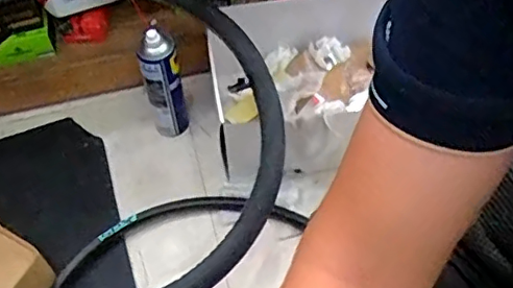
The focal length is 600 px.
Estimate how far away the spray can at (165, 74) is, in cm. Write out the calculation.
Opposite edges: (151, 24), (172, 137)
Real size ≈ 20.6 cm
Apparent size = √((172 − 151)² + (137 − 24)²) = 115 px
Depth = focal length × real size / apparent size = 600 × 20.6 / 115 = 107.5 cm
